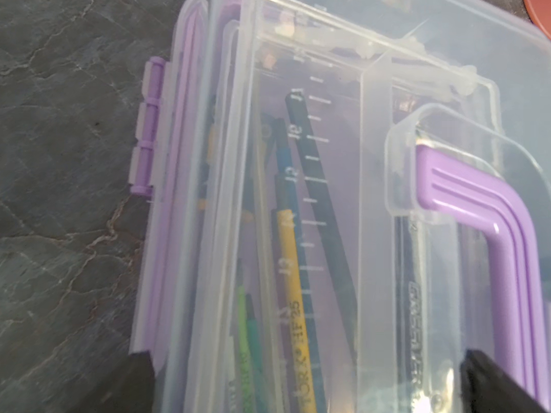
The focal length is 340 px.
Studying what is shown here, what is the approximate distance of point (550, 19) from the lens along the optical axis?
12.64 inches

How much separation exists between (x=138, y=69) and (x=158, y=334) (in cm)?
15.0

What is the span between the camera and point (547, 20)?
0.323 m

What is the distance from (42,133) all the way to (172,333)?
0.464 ft

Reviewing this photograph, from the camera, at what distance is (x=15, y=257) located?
17.2 centimetres

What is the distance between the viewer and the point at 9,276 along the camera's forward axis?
0.171 metres

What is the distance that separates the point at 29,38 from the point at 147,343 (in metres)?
0.163

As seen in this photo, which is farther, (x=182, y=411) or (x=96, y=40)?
(x=96, y=40)

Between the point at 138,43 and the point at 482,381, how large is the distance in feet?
0.705

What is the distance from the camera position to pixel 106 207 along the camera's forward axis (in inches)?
7.33

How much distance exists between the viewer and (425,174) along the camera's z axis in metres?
0.106

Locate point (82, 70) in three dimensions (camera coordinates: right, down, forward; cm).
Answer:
(-10.3, -6.9, 18.8)

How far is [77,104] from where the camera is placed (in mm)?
186

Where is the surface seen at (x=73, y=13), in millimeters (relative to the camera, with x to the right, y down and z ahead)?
(-110, -99, 189)

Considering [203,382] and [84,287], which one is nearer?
[203,382]

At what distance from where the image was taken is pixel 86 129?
7.33 inches

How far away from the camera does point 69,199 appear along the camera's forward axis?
18.1 centimetres

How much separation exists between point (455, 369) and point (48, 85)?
0.758ft

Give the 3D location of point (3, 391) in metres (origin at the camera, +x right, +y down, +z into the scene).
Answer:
(-0.119, 0.076, 0.167)
